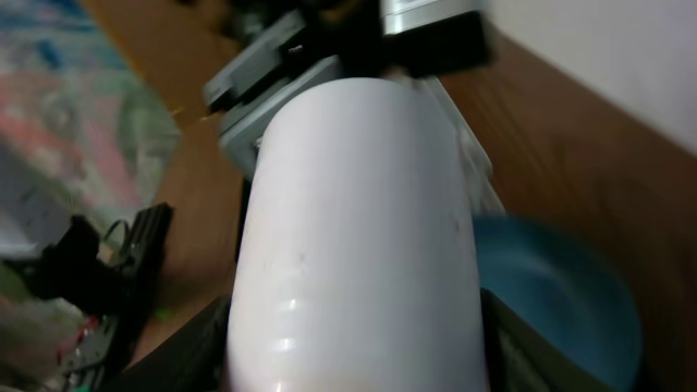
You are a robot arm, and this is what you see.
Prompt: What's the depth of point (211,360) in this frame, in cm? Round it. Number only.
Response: 8

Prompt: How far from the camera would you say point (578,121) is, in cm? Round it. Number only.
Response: 50

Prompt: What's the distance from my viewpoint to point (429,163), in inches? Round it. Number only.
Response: 4

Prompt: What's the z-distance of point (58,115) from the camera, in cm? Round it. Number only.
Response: 90

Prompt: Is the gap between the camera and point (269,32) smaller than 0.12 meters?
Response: Nope.

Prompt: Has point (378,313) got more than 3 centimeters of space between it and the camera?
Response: Yep.

